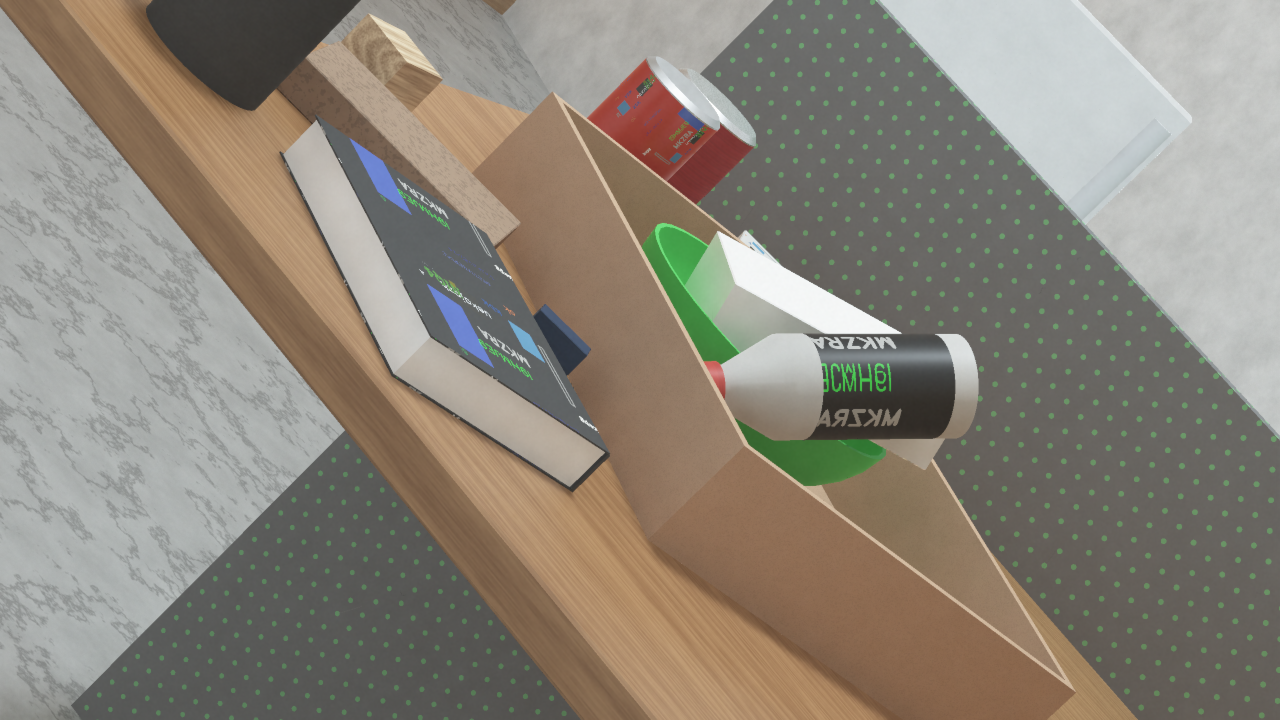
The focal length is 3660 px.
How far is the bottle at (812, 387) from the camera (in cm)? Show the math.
Physical size ≈ 15.7 cm
Edge pixels: (717, 387), (978, 387)
Size in the image = 978 - 717 = 261 px
Distance = focal length × physical size / size in the image = 3660 × 15.7 / 261 = 220.2 cm
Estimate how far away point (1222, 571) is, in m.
2.596
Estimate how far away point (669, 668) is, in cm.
184.4
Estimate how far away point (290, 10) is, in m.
1.988
